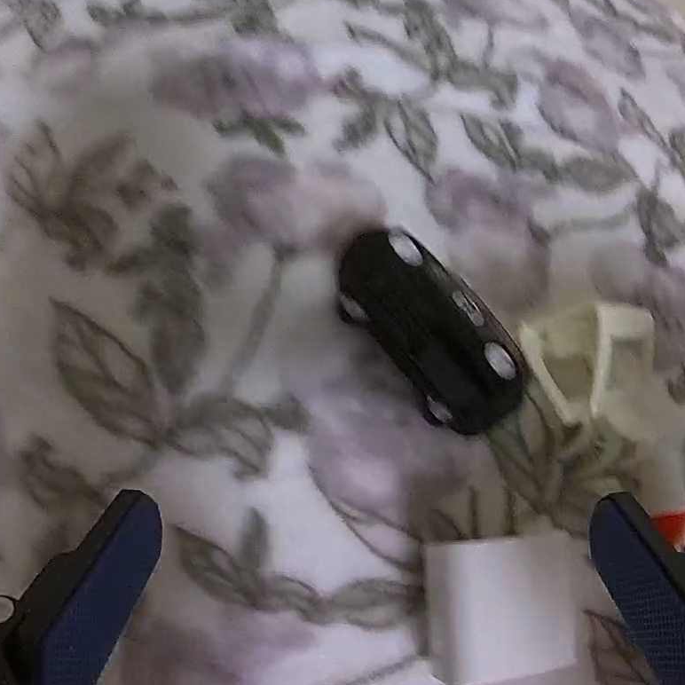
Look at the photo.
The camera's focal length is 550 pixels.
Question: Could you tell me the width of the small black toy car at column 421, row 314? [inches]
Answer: Roughly 1.3 in

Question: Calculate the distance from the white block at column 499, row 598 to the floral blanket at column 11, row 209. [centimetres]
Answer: Roughly 21.5 cm

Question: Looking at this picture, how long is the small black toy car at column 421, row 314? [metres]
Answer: Roughly 0.070 m

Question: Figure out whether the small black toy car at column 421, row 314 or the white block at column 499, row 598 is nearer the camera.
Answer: The white block

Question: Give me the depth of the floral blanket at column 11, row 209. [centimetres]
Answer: Roughly 17.3 cm

